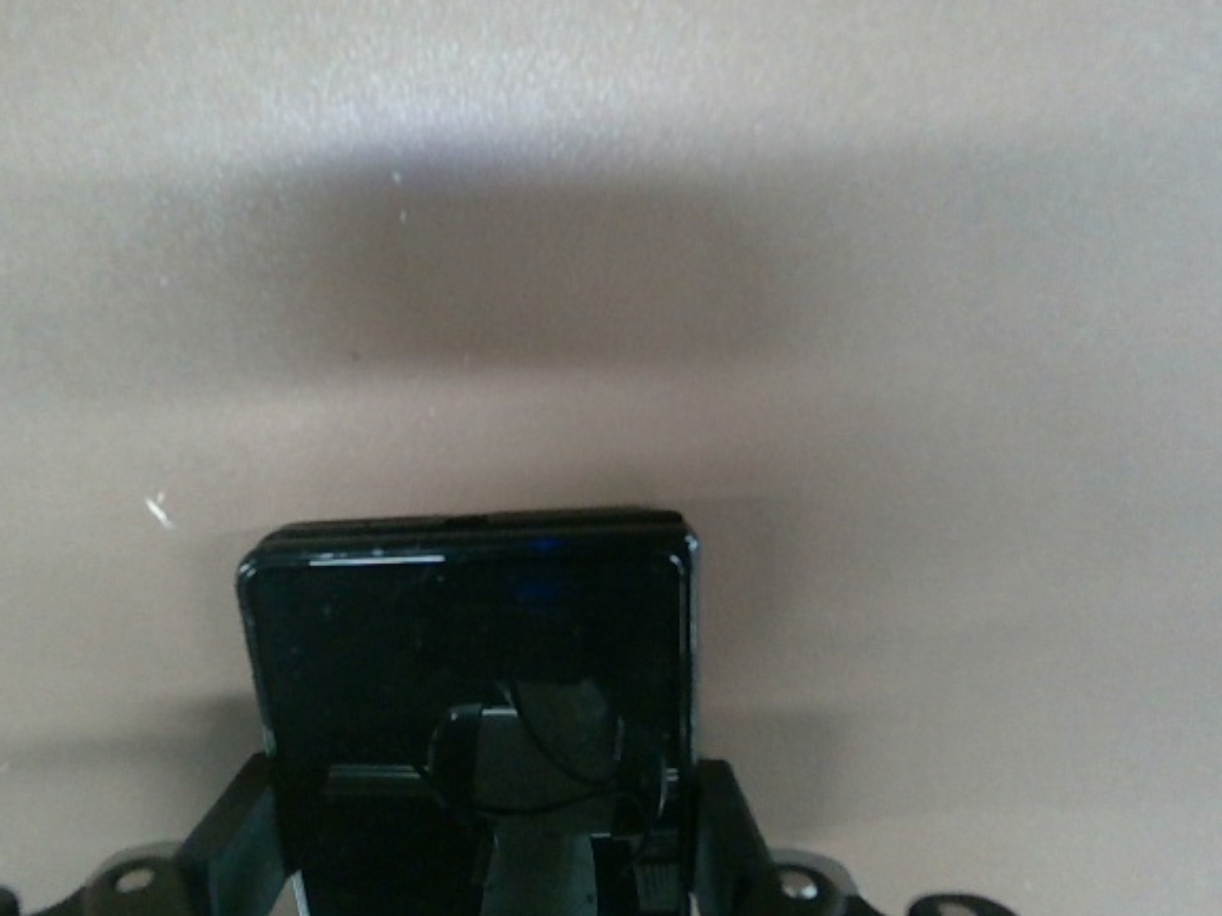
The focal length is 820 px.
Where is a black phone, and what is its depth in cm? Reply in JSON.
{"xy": [446, 663], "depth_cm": 12.8}
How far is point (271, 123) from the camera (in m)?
0.115
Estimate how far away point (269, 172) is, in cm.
11.7
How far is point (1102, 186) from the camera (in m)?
0.120
